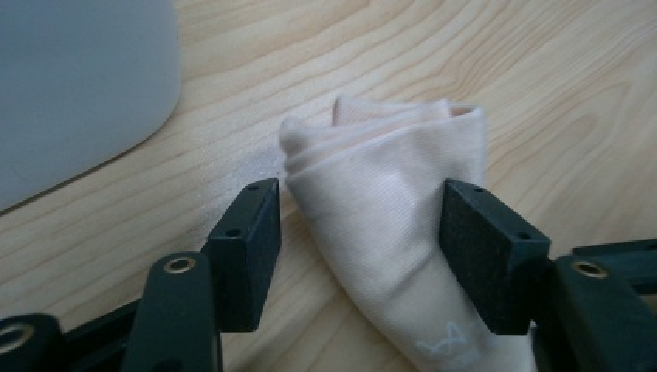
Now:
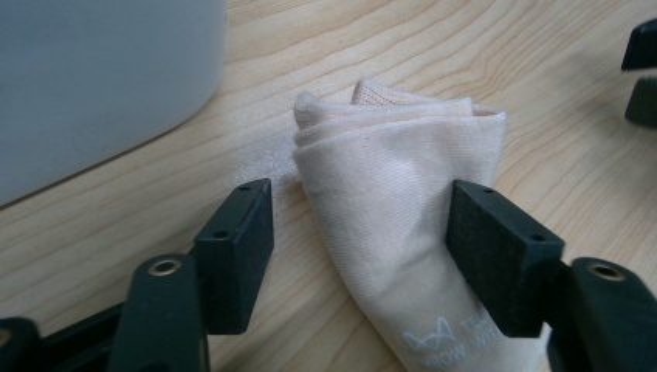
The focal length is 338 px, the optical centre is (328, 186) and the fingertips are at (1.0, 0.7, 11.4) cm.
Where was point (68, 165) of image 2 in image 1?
[18, 192]
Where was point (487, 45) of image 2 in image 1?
[459, 48]
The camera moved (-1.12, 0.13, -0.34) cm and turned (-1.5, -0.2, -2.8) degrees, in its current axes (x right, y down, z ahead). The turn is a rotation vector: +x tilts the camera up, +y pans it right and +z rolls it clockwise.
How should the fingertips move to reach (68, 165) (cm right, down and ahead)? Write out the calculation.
Same point in image 1: (18, 192)
Lens distortion: small
Corrected for the turn = (18, 192) rotated by (1.5, 0.2, 2.8) degrees = (20, 168)
Parallax in x = 20 - 68 = -48 px
Pixels from centre = 20 - 328 = -308 px
Depth = (focal length * move right - pixels from centre * move ahead) / parallax = (338 * (-1.12) - (-308) * (-0.34)) / (-48) = (-378.56 - 104.72) / (-48) = -483.28 / (-48) = 10.1 cm
Right of the camera = (x - centre x) * depth / focal length = (68 - 328) * 10.1 / 338 = -7.8 cm
Down from the camera = (y - centre y) * depth / focal length = (165 - 186) * 10.1 / 338 = -0.6 cm
Offset = (right, down, depth) - fingertips = (-7.8, -0.6, 10.1) - (1.0, 0.7, 11.4) = (-8.8, -1.3, -1.3) cm
Is that point where the fingertips would close? no
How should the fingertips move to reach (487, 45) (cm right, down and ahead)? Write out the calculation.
Same point in image 1: (459, 48)
Lens distortion: small
Corrected for the turn = (459, 48) rotated by (1.5, 0.2, 2.8) degrees = (469, 44)
Parallax in x = 469 - 487 = -18 px
Pixels from centre = 469 - 328 = 141 px
Depth = (focal length * move right - pixels from centre * move ahead) / parallax = (338 * (-1.12) - 141 * (-0.34)) / (-18) = (-378.56 - (-47.94)) / (-18) = -330.62 / (-18) = 18.4 cm
Right of the camera = (x - centre x) * depth / focal length = (487 - 328) * 18.4 / 338 = 8.7 cm
Down from the camera = (y - centre y) * depth / focal length = (45 - 186) * 18.4 / 338 = -7.7 cm
Offset = (right, down, depth) - fingertips = (8.7, -7.7, 18.4) - (1.0, 0.7, 11.4) = (7.7, -8.4, 7.0) cm
Is that point where the fingertips would close? no
